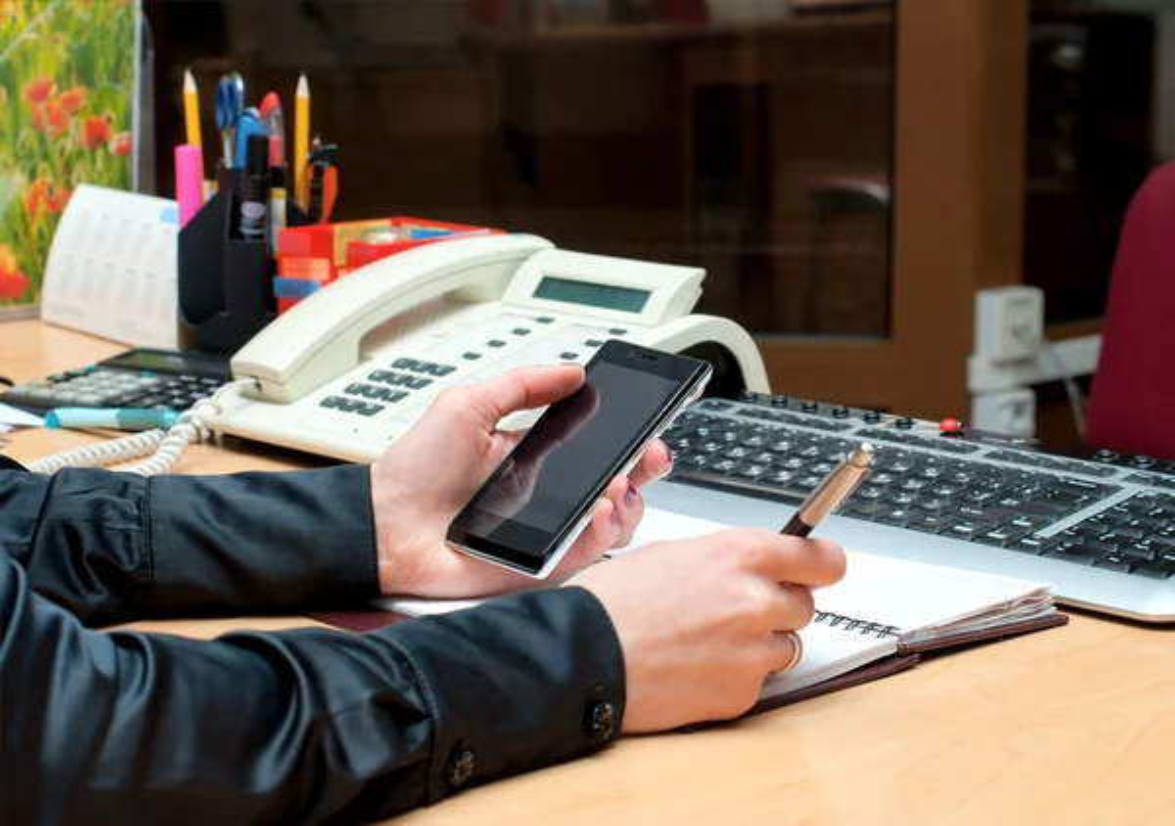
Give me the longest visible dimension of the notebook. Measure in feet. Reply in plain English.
It's 0.9 feet long.

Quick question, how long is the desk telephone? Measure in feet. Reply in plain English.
Around 0.9 feet, longest side.

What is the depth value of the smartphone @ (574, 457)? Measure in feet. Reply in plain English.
That's 3.2 feet.

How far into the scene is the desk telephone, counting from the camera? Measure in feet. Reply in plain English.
I'd estimate 4.1 feet.

